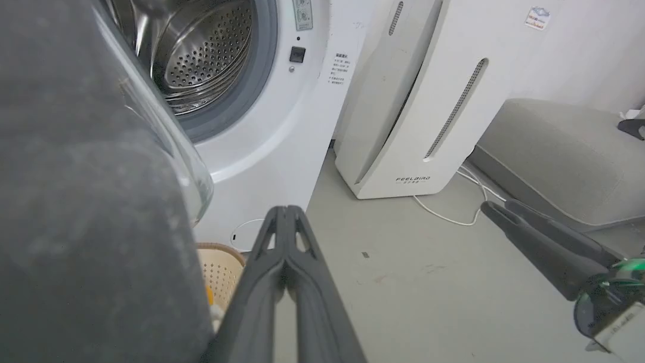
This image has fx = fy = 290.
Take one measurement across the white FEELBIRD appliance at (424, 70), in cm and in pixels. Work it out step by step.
Actual size ≈ 40.9 cm
Opposite edges: (379, 42), (495, 115)
Size in the image = √((495 − 379)² + (115 − 42)²) = 137 px
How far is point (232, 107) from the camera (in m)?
0.46
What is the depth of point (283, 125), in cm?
50.2
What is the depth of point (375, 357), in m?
0.59
